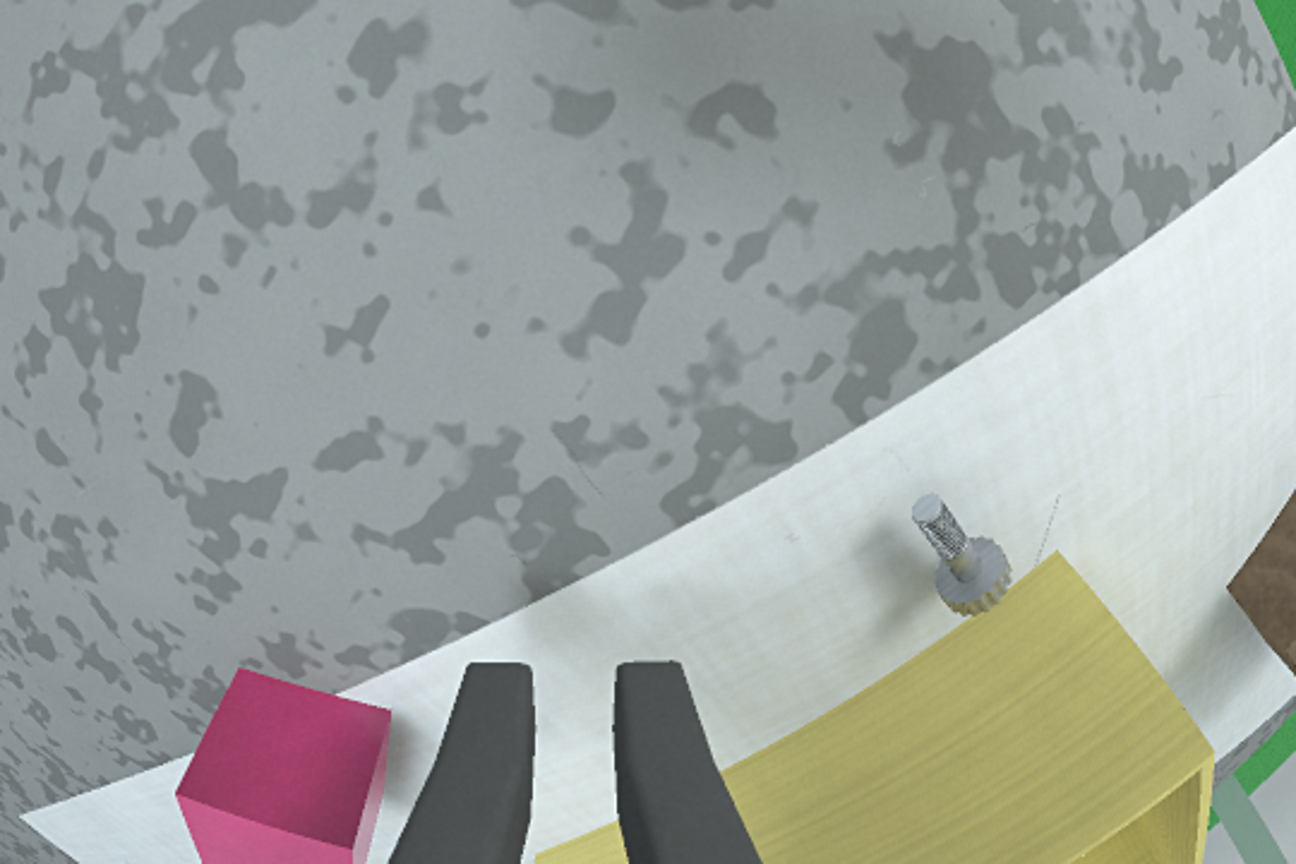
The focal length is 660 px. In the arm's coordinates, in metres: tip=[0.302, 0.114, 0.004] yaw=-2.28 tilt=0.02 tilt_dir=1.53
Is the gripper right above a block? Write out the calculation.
Block: at (1280, 582)
Where the gripper would land: (576, 606)
Offset right in the picture ≈ 0.188 m
Offset up in the picture ≈ -0.003 m
Picture right, in the arm's axes = (cos(yaw), sin(yaw)) = (cos(-2.28), sin(-2.28)) = (-0.651, -0.759)
Picture up, in the arm's axes = (-sin(yaw), cos(yaw)) = (0.759, -0.651)
Move = offset right × picture right + offset up × picture up = 0.188 × (-0.651, -0.759) + (-0.003) × (0.759, -0.651) = (-0.125, -0.141) m
Goal = tip + move = (0.302, 0.114) + (-0.125, -0.141) = (0.177, -0.027) m
Distance to move = √((-0.125)² + (-0.141)²) = 0.188 m
Lined up (within 0.02 m)? 0.188 ≥ 0.02, so no
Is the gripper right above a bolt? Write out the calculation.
Bolt: at (970, 570)
Where the gripper would land: (576, 606)
Offset right in the picture ≈ 0.069 m
Offset up in the picture ≈ 0.013 m
Picture right, in the arm's axes = (cos(yaw), sin(yaw)) = (cos(-2.28), sin(-2.28)) = (-0.651, -0.759)
Picture up, in the arm's axes = (-sin(yaw), cos(yaw)) = (0.759, -0.651)
Move = offset right × picture right + offset up × picture up = 0.069 × (-0.651, -0.759) + 0.013 × (0.759, -0.651) = (-0.035, -0.061) m
Goal = tip + move = (0.302, 0.114) + (-0.035, -0.061) = (0.267, 0.053) m
Distance to move = √((-0.035)² + (-0.061)²) = 0.070 m
Lined up (within 0.02 m)? 0.070 ≥ 0.02, so no
